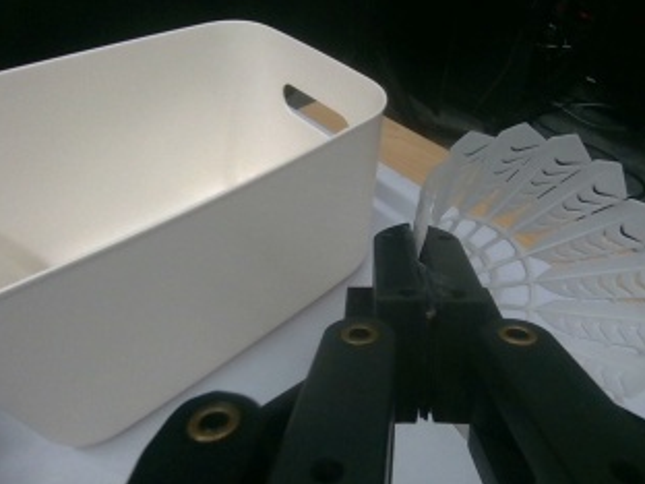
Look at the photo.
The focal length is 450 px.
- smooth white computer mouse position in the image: not found
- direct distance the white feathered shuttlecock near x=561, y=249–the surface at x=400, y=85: 4.7 ft
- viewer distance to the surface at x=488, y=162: 0.4 ft
